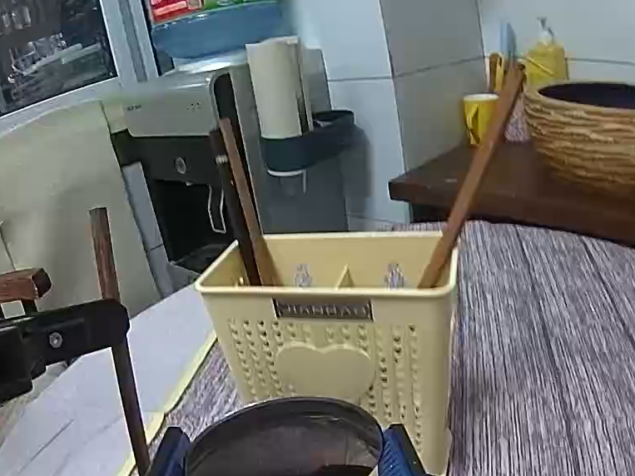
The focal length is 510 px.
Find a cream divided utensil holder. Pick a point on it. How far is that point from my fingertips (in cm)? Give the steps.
Where the fingertips would meet: at (290, 450), depth ≈ 12.9 cm
Cream divided utensil holder: at (350, 332), depth ≈ 26.5 cm
Forward = object depth - fingertip depth = 26.5 - 12.9 = 13.6 cm
Right of the fingertips ≈ 3.2 cm
Down from the fingertips ≈ -2.4 cm
Distance = √(forward² + right² + down²) = √(13.6² + 3.2² + (-2.4)²) = 14.2 cm
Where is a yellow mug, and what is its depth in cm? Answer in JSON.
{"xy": [475, 106], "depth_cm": 97.3}
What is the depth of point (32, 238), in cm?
94.6
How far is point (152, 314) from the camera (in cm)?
60.0
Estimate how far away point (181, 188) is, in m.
1.052
